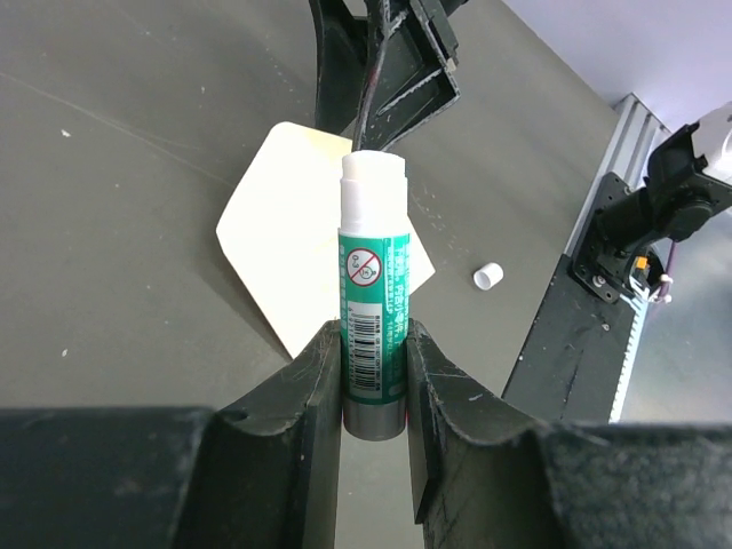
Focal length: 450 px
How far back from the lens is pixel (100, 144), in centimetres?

Depth: 32.8 centimetres.

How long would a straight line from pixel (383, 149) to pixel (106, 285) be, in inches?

Looks like 8.1 inches.

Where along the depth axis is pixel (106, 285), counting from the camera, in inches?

11.7 inches, roughly.

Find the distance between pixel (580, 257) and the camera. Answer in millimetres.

I'd estimate 506 millimetres.

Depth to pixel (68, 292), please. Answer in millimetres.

Depth: 286 millimetres.

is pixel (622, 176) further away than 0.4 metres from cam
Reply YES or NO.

YES

